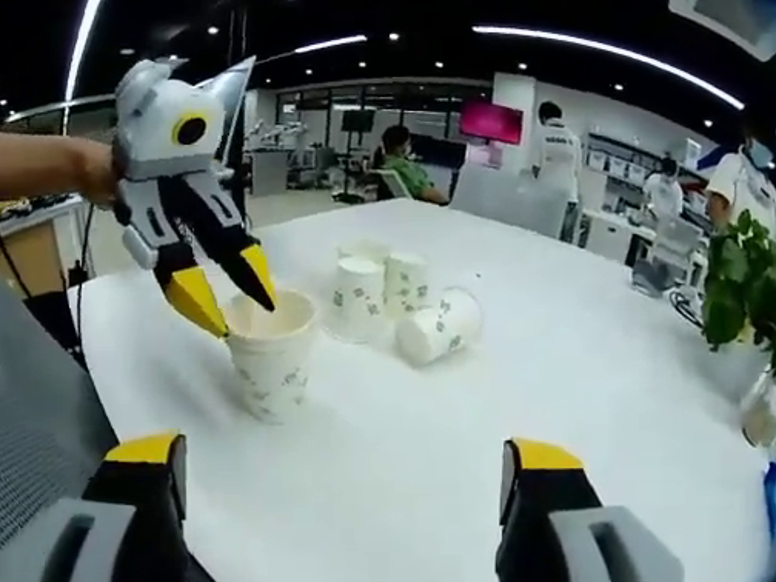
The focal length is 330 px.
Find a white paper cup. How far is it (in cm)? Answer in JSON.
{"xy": [270, 344], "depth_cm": 21.3}
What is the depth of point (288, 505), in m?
0.187
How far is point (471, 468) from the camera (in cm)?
21.8
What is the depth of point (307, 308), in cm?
25.5
